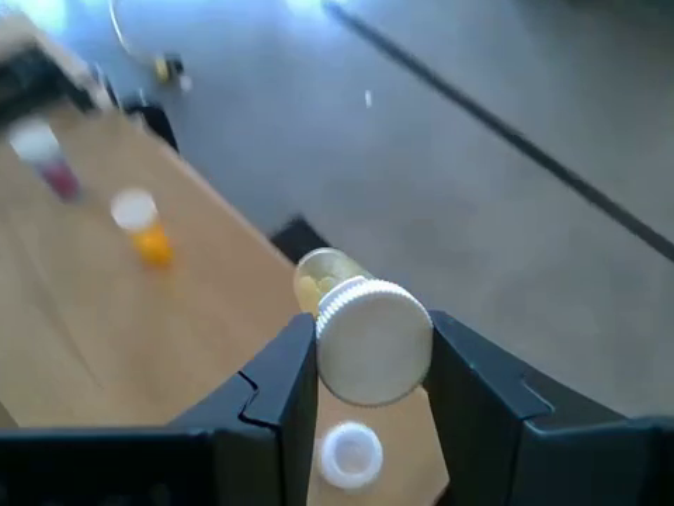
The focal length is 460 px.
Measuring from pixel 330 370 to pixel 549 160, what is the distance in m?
1.866

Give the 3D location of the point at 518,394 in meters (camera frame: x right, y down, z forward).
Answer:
(0.027, 0.021, 0.067)

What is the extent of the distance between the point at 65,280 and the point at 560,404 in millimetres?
341

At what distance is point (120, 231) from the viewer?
0.341 meters

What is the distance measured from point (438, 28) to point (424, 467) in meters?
2.073

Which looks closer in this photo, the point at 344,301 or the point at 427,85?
the point at 344,301

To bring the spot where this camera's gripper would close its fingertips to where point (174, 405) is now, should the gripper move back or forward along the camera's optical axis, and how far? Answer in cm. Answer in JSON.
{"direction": "forward", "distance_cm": 18.2}

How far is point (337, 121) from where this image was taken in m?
1.701

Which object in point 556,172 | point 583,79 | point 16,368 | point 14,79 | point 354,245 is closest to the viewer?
point 16,368

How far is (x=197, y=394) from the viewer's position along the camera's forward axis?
0.972 ft

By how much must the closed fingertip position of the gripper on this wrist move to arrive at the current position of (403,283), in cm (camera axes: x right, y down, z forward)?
(20.1, 7.7, 132.9)

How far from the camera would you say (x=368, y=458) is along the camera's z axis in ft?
0.800

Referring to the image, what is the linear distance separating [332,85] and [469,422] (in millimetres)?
1837

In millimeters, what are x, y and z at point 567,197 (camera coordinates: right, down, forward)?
(841, -202, 1659)

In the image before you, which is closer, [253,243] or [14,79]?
[253,243]

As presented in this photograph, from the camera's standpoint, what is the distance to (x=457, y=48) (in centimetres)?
195.2

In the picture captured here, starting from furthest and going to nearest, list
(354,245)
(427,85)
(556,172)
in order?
(427,85), (556,172), (354,245)

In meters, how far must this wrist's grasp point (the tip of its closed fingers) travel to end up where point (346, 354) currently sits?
0.020

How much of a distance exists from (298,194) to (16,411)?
1298 millimetres

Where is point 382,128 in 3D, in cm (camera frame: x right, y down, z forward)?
(17.1, -46.7, 171.1)

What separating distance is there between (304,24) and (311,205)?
2.946ft

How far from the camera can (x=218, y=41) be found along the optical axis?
5.956 ft

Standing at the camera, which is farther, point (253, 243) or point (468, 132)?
point (468, 132)

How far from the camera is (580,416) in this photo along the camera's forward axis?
61 millimetres

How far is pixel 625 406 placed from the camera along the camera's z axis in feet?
4.370

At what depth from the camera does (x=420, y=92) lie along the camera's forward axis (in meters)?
1.812

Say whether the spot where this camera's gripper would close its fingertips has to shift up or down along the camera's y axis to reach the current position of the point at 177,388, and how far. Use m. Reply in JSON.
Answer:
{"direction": "down", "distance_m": 0.071}
